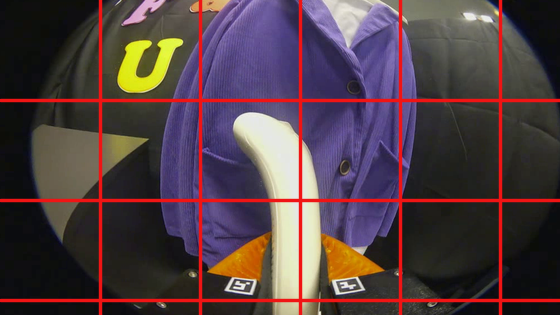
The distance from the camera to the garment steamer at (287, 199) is eleven centimetres.
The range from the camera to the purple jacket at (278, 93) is twenty centimetres.
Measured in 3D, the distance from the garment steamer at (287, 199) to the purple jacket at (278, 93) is fifteen centimetres.
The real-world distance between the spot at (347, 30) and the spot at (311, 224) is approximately thirty centimetres.
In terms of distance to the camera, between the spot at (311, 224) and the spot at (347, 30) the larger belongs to the spot at (347, 30).
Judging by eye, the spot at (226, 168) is twenty-one centimetres from the camera.
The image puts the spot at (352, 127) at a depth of twenty-two centimetres.
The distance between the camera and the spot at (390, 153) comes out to twenty-one centimetres.
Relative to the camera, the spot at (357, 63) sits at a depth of eighteen centimetres.
